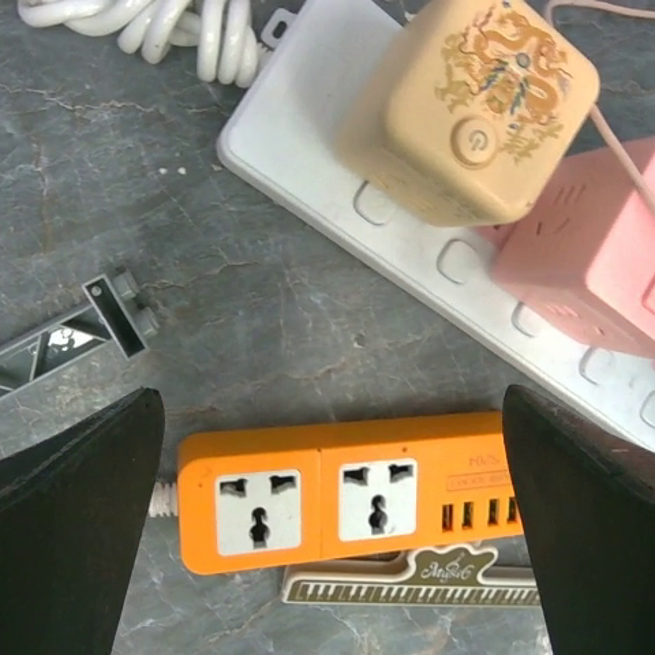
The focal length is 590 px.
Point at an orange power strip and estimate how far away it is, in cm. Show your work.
Location: (302, 494)
Edge pixels: (343, 424), (353, 556)
Size in the image = sqrt((353 - 343)**2 + (556 - 424)**2) = 132 px
Real size ~ 5.5 cm
Depth = focal length * real size / size in the image = 590 * 5.5 / 132 = 24.6 cm
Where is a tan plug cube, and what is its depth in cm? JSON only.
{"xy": [479, 94], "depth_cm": 16.8}
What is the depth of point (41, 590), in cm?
8.8
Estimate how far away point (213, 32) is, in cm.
20.2
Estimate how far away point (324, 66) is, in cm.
21.3
